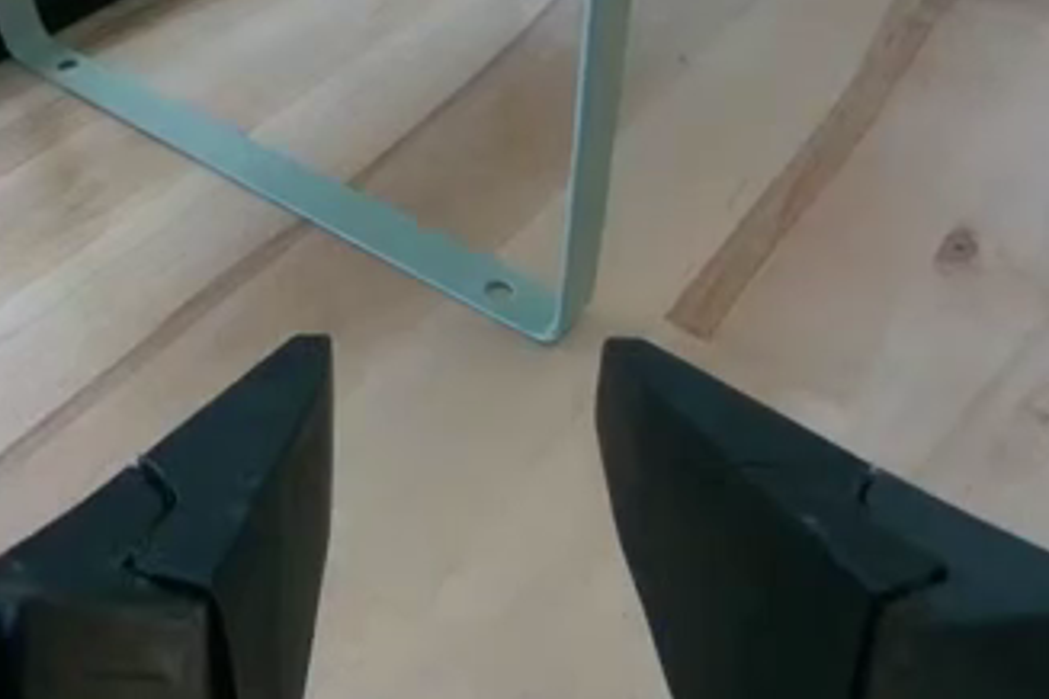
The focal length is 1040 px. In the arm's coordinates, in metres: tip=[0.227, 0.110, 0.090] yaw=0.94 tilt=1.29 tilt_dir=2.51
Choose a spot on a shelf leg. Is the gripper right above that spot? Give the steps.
Shelf leg: at (598, 65)
Spot straight below the gripper: below the image
Error right in the image: about 0.031 m
Error up in the image: about 0.093 m
Image right, in the arm's axes = (cos(yaw), sin(yaw)) = (cos(0.94), sin(0.94)) = (0.590, 0.808)
Image up, in the arm's axes = (-sin(yaw), cos(yaw)) = (-0.808, 0.590)
Move = error right * image right + error up * image up = 0.031 * (0.590, 0.808) + 0.093 * (-0.808, 0.590) = (-0.057, 0.080) m
Target = tip + move = (0.227, 0.110) + (-0.057, 0.080) = (0.170, 0.190) m
Length of the move = sqrt((-0.057)^2 + 0.080^2) = 0.098 m
Lined up (within 0.02 m)? 0.098 >= 0.02, so no
